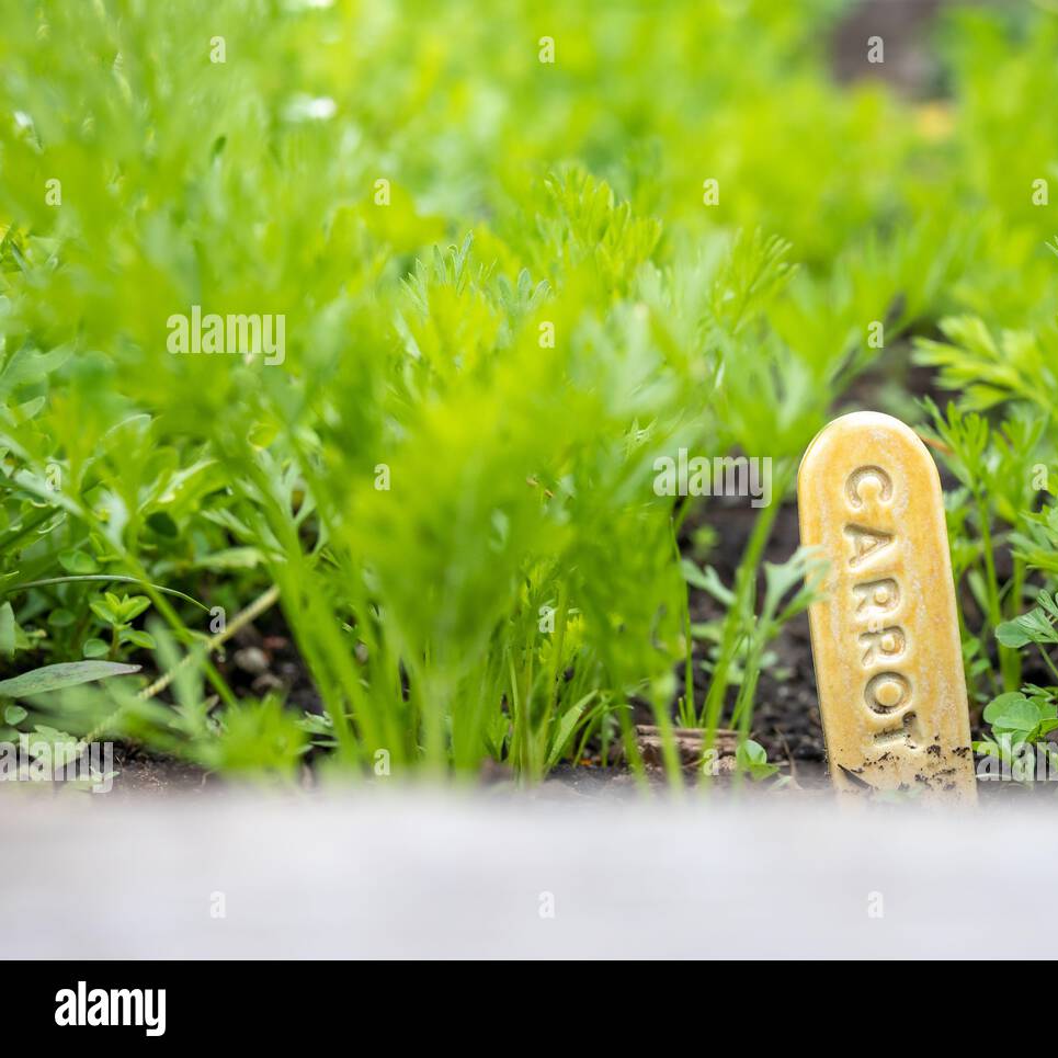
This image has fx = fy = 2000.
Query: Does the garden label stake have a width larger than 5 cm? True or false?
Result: false
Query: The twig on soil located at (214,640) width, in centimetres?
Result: roughly 0.3 cm
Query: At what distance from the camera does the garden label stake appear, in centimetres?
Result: roughly 44.5 cm
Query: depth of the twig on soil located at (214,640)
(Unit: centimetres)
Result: roughly 47.6 cm
